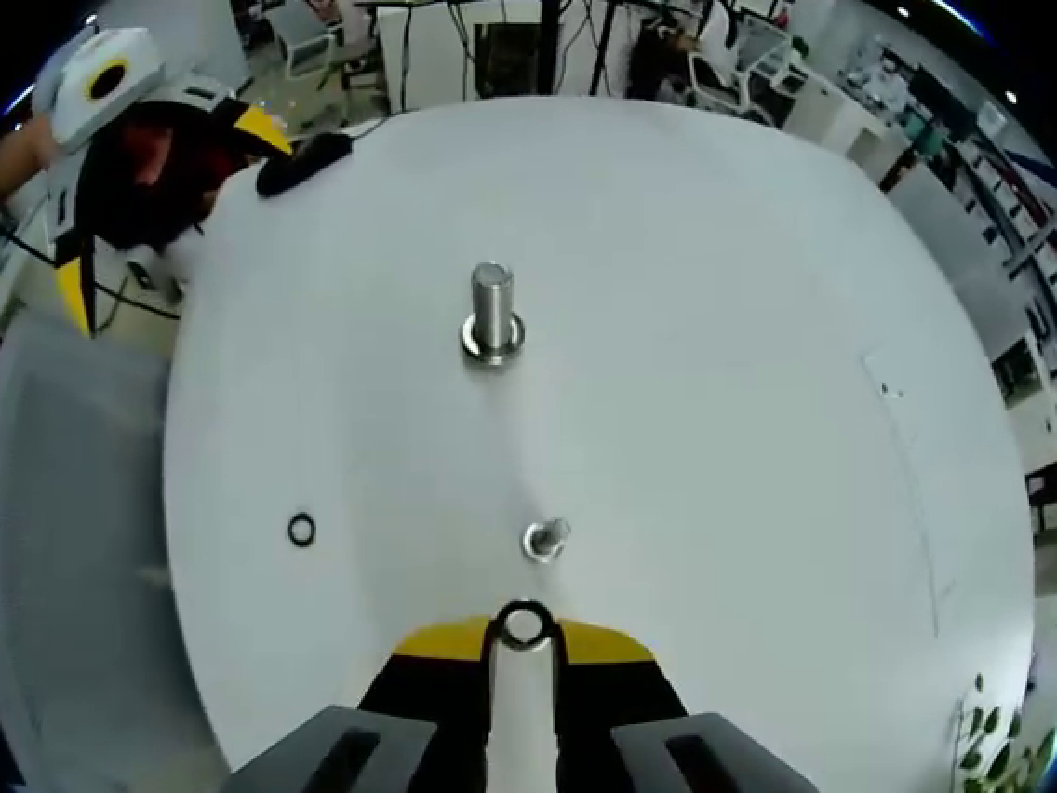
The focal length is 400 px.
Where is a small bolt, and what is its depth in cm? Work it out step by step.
Pixel: (546, 537)
Opposite edges: (533, 561), (554, 517)
Apparent size = √((554 - 533)² + (561 - 517)²) = 49 px
Physical size ≈ 2.4 cm
Distance from the camera = focal length · physical size / apparent size = 400 · 2.4 / 49 = 19.6 cm
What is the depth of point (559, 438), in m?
0.211
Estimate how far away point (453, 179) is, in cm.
27.9
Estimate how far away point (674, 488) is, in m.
0.204
